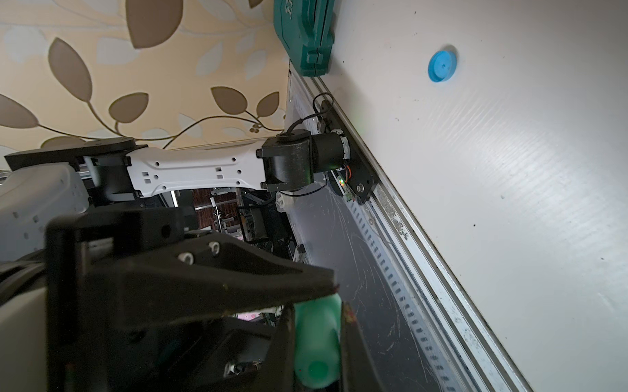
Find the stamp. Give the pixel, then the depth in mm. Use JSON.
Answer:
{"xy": [318, 340], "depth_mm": 84}

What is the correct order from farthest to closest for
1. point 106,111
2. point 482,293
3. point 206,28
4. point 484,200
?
point 106,111 > point 206,28 > point 482,293 > point 484,200

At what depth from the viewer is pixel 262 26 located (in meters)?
0.496

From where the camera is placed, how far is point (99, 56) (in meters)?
0.451

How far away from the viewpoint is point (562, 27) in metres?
0.136

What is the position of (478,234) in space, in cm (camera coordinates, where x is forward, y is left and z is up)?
(21.8, -15.7, -3.4)

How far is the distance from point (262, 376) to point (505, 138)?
0.720 ft

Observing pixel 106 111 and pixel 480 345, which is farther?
pixel 106 111

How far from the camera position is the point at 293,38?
394 millimetres

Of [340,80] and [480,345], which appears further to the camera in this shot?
[340,80]

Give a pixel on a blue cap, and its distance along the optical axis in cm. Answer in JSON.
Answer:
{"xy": [441, 66], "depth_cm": 20.7}

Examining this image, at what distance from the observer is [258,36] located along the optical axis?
20.06 inches

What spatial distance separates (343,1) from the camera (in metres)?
0.312

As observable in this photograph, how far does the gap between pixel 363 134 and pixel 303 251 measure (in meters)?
0.488

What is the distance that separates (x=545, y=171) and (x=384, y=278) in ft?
0.853

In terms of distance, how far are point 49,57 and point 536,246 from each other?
76.4cm

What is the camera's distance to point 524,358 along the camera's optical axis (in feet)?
0.681

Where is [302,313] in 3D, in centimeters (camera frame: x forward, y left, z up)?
(9.2, 0.4, -4.3)

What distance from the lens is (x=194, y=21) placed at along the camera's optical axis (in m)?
0.453
